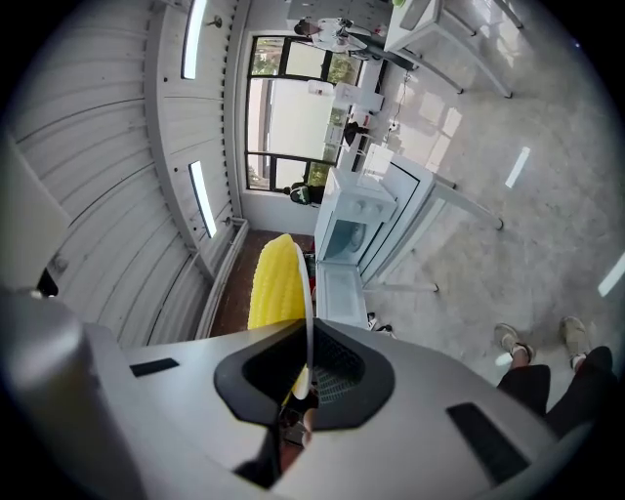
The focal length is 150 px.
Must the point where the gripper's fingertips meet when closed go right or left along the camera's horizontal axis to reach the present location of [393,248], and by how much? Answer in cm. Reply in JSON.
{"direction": "right", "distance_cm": 35.4}

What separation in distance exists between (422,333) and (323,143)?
3766 mm

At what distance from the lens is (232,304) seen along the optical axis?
2735mm

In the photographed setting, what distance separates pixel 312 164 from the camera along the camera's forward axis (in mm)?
3300

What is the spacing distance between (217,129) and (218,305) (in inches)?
136.13

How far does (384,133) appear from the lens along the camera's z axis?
1830 millimetres

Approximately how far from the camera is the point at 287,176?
139.03 inches

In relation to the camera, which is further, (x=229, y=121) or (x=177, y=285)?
(x=229, y=121)

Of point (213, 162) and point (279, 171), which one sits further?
point (279, 171)

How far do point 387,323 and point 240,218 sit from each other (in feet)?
13.67

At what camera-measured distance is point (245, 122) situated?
2535 millimetres

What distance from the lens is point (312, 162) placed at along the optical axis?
326.4 cm

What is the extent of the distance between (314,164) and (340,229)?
3.03 m

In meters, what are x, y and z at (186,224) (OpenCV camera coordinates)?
(-1.762, -0.336, 1.683)

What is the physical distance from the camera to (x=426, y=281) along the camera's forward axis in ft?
3.66

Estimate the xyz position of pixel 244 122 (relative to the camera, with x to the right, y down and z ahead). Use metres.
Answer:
(-1.501, -2.789, 2.523)

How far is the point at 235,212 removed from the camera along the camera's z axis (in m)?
3.81

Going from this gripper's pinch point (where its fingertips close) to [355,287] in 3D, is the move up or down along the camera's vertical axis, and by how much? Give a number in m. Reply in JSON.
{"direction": "down", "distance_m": 0.154}

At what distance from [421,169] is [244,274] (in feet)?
11.73

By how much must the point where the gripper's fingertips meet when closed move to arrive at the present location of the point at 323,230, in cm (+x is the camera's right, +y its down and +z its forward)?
(6.2, -13.6, 60.0)

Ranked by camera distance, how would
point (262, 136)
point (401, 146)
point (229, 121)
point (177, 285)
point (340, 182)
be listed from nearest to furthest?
point (340, 182)
point (401, 146)
point (177, 285)
point (229, 121)
point (262, 136)

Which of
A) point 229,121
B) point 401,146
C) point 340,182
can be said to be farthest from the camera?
point 229,121

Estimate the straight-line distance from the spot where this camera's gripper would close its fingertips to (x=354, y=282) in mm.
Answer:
708

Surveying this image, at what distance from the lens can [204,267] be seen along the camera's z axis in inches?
93.84

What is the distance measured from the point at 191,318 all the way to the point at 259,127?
4.19 metres

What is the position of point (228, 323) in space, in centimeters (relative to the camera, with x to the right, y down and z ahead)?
(-161.3, 144.9, 242.8)

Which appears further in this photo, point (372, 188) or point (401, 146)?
point (401, 146)
